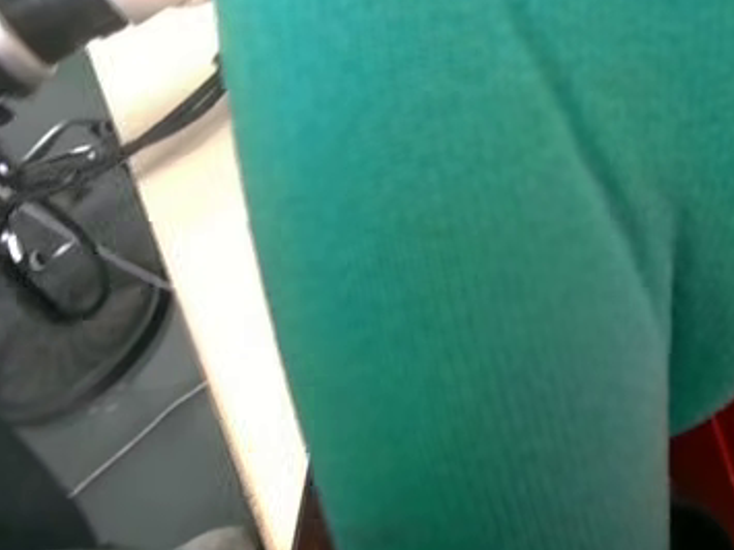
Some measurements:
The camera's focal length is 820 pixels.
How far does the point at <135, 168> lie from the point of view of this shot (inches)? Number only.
16.3

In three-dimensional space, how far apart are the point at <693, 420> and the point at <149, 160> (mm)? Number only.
384

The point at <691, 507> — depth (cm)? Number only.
5.9

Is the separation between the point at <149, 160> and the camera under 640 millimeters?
Yes.

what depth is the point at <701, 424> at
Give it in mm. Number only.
64

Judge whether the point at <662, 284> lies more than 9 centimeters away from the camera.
No.

